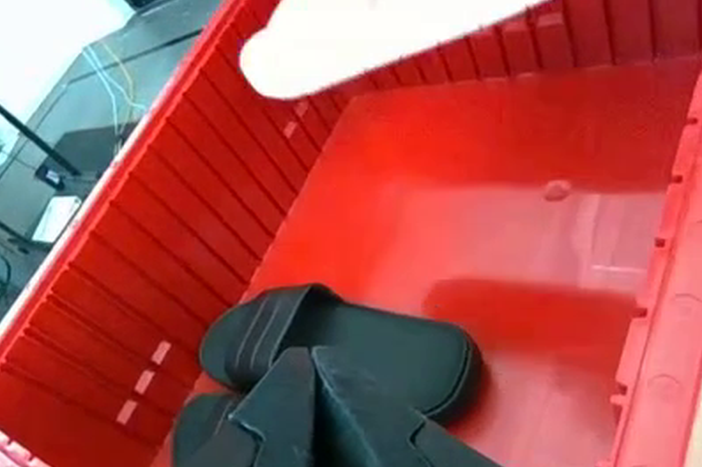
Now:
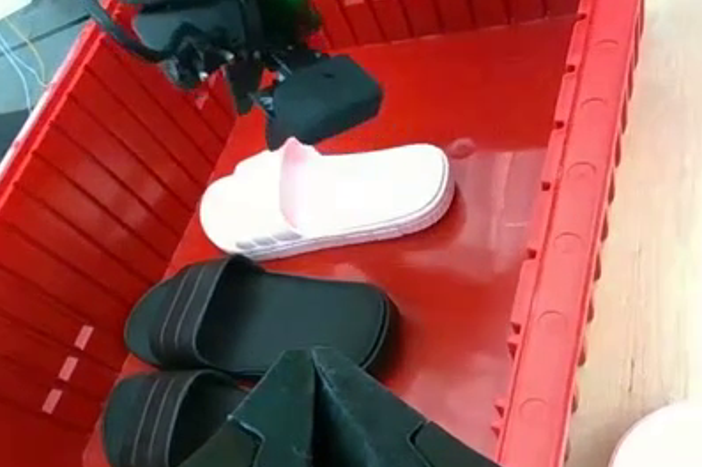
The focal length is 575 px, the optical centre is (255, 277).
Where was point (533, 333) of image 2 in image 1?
[642, 397]
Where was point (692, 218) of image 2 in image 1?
out of view
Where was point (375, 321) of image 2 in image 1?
[457, 362]
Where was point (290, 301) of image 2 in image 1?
[369, 335]
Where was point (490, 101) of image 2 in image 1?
[590, 144]
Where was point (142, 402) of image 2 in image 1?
[214, 422]
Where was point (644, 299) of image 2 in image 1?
out of view
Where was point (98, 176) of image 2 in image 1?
[187, 198]
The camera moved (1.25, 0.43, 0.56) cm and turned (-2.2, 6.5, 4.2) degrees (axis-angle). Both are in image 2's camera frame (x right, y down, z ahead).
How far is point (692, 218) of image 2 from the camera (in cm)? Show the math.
Match in image 1: out of view, so can't triangulate
Estimated depth ≈ 38.5 cm
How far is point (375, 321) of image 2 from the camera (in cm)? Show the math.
Match in image 1: (457, 362)
Lens distortion: small
Corrected for the turn = (457, 362) rotated by (2.2, -6.5, -4.2) degrees = (390, 325)
Disparity in x = 390 − 375 = 15 px
Pixels from centre = 390 − 255 = 135 px
Depth = (focal length × move right − pixels from centre × move ahead) / disparity = (575 × 1.25 − 135 × 0.56) / 15 = (718.75 − 75.6) / 15 = 643.15 / 15 = 42.9 cm
